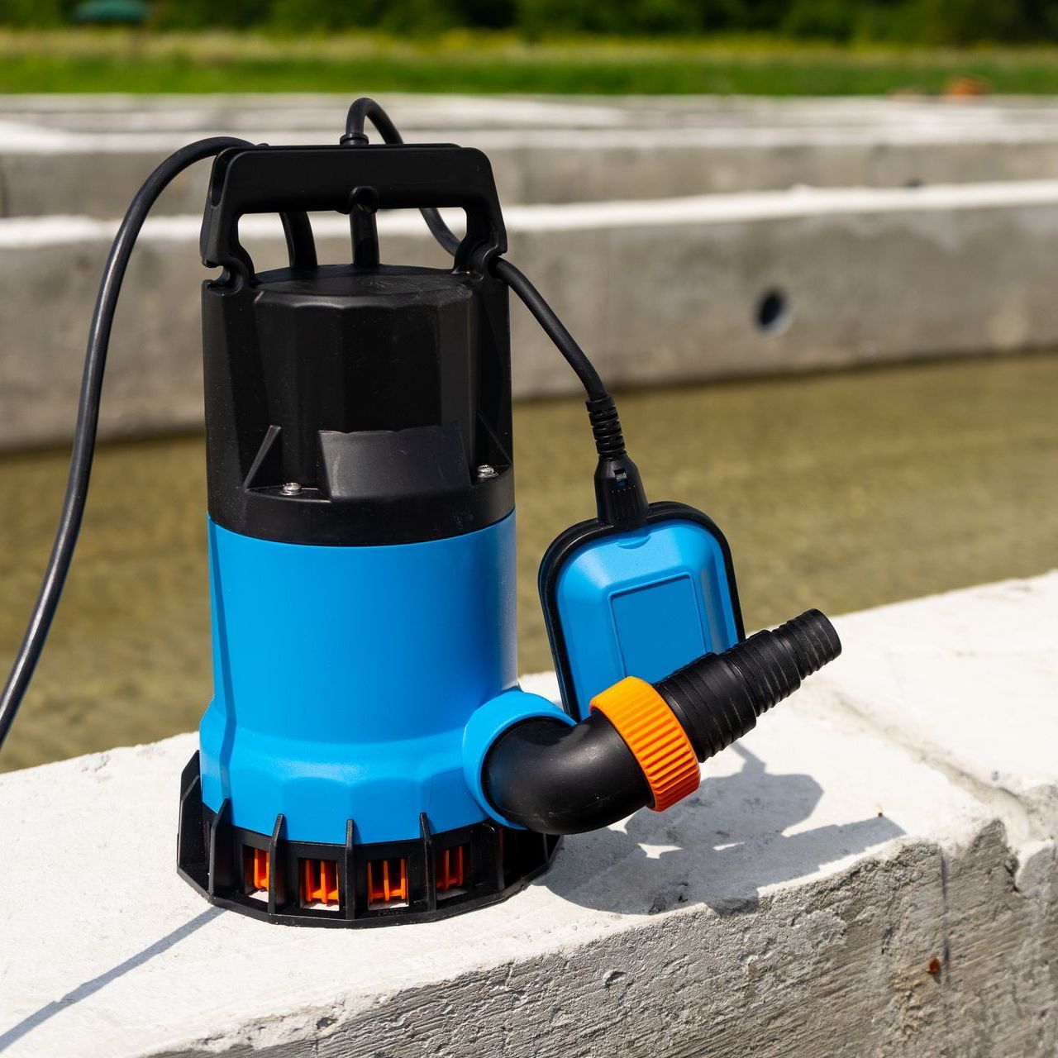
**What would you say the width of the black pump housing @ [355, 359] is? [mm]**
127 millimeters.

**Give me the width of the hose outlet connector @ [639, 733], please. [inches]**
2.2 inches.

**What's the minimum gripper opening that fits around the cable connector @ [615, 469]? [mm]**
18 millimeters.

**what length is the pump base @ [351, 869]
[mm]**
162 millimeters.

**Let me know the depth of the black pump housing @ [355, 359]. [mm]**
882 millimeters.

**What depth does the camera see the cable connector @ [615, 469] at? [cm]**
92.9 centimeters.

